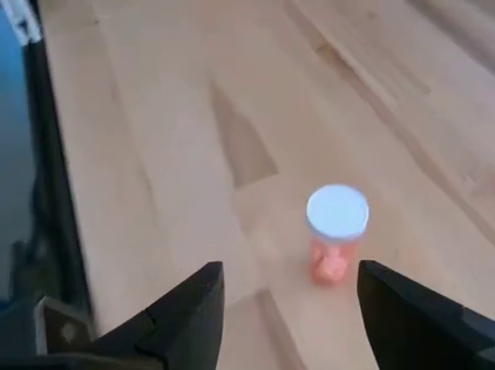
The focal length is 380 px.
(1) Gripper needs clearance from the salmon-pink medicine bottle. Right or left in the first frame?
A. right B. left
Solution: B. left
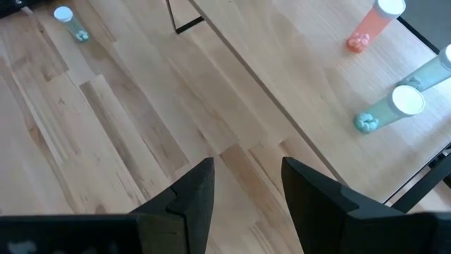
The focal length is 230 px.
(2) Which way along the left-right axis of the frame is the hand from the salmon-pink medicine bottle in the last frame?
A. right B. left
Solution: B. left
